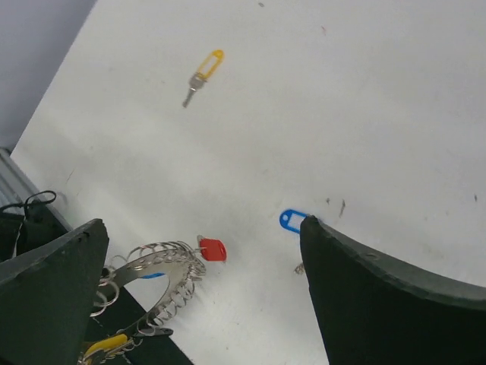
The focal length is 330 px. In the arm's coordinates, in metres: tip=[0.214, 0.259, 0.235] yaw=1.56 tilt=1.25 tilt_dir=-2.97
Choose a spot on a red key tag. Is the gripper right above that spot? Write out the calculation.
Red key tag: pixel (213, 247)
Going straight down, the gripper lands at: (312, 261)
Offset right in the picture ~ -0.111 m
Offset up in the picture ~ 0.022 m
Picture right, in the arm's axes = (cos(yaw), sin(yaw)) = (cos(1.56), sin(1.56)) = (0.011, 1.000)
Picture up, in the arm's axes = (-sin(yaw), cos(yaw)) = (-1.000, 0.011)
Move = offset right * picture right + offset up * picture up = -0.111 * (0.011, 1.000) + 0.022 * (-1.000, 0.011) = (-0.023, -0.111) m
New position = tip + move = (0.214, 0.259) + (-0.023, -0.111) = (0.191, 0.148) m
Length of the move = sqrt((-0.023)**2 + (-0.111)**2) = 0.113 m
Lined up (within 0.02 m)? 0.113 >= 0.02, so no
